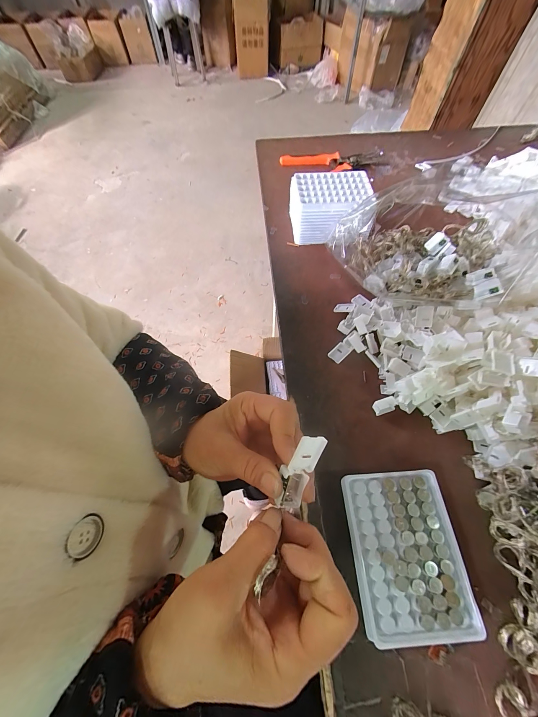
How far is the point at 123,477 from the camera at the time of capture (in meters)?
0.203

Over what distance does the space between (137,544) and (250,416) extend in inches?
4.84

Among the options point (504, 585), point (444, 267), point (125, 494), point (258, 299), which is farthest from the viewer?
point (258, 299)

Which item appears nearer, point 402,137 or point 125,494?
point 125,494

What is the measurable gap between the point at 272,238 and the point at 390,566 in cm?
47.9

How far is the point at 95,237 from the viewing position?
153.8 centimetres

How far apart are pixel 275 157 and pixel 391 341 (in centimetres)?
50.9

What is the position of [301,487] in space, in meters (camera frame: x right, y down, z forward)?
(0.023, 0.087, 0.177)

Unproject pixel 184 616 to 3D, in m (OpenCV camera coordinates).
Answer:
(-0.043, 0.133, 0.135)

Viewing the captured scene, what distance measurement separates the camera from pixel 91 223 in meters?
1.638

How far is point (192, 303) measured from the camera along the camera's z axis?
1.314 metres

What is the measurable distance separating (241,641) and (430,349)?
1.051 feet

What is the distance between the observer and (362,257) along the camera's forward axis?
0.409 metres

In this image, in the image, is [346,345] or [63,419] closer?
[63,419]

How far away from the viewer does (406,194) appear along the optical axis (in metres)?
0.589

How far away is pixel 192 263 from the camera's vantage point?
145.0cm

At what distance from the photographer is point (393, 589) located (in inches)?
9.23

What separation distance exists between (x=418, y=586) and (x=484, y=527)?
0.340 feet

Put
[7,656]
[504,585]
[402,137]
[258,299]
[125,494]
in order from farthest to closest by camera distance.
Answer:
[258,299], [402,137], [504,585], [125,494], [7,656]

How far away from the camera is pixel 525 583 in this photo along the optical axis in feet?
0.795

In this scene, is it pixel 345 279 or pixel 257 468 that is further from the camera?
pixel 345 279

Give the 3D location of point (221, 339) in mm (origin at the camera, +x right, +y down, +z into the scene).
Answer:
(-213, -88, 1196)

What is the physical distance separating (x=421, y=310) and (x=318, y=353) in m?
0.150
